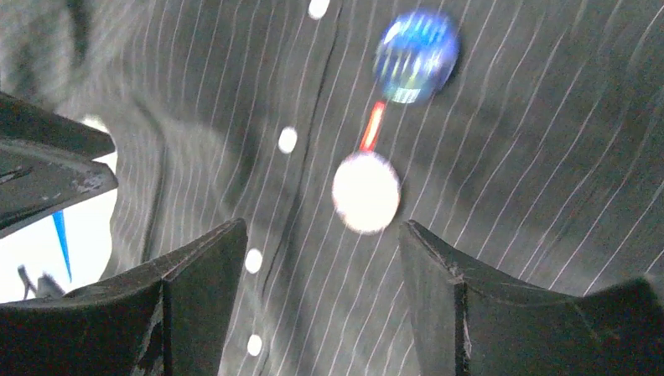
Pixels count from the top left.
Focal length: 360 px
Is there a pale brooch in view? Answer yes or no. yes
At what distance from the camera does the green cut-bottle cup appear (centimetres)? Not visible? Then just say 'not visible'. not visible
